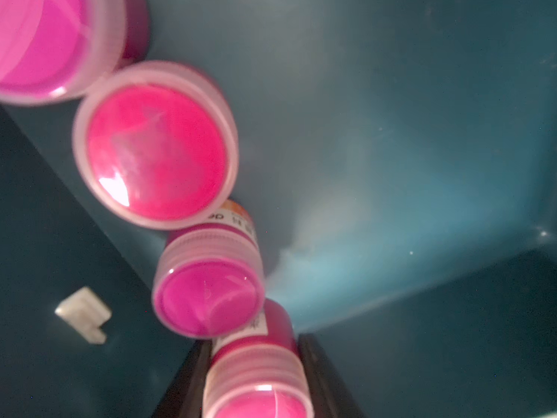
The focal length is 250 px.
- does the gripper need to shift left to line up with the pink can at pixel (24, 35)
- yep
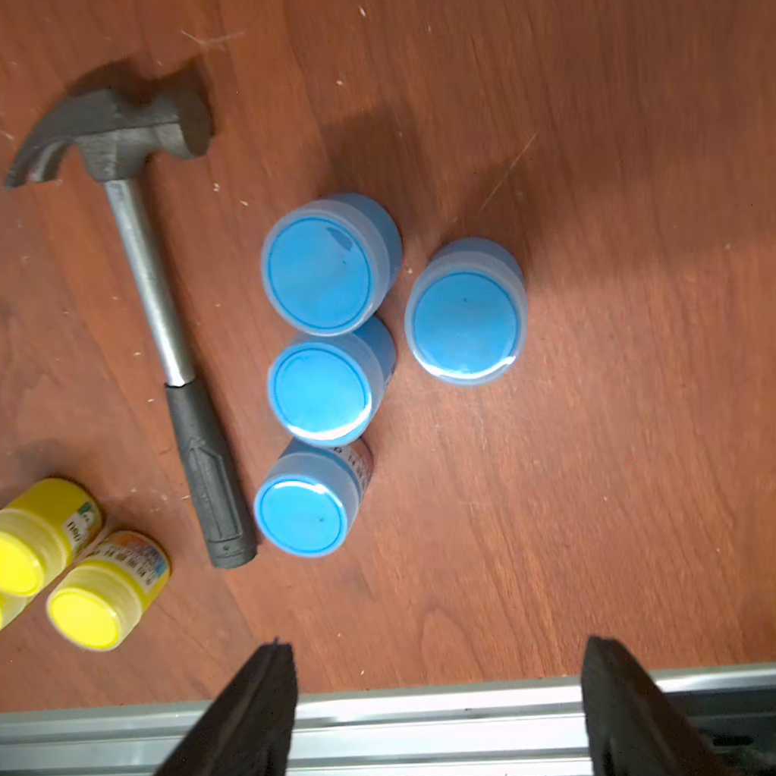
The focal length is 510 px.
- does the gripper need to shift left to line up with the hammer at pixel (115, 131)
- yep
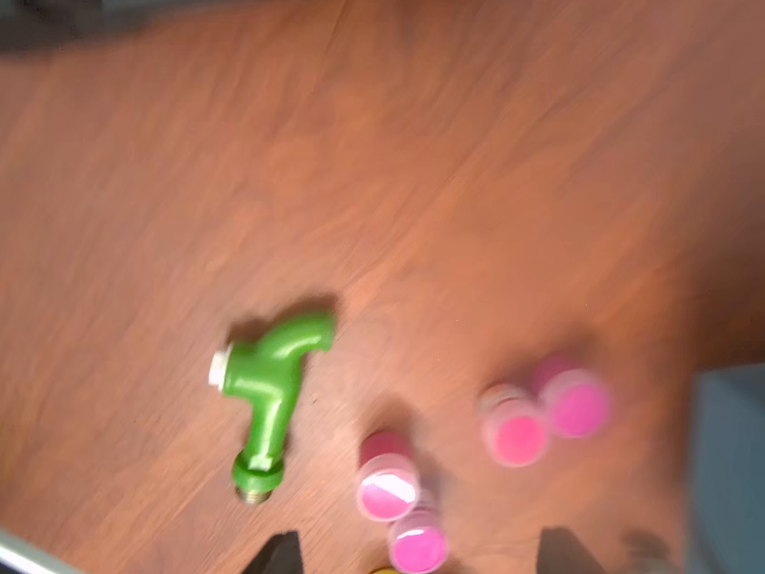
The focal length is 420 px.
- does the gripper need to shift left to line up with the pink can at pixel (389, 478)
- yep
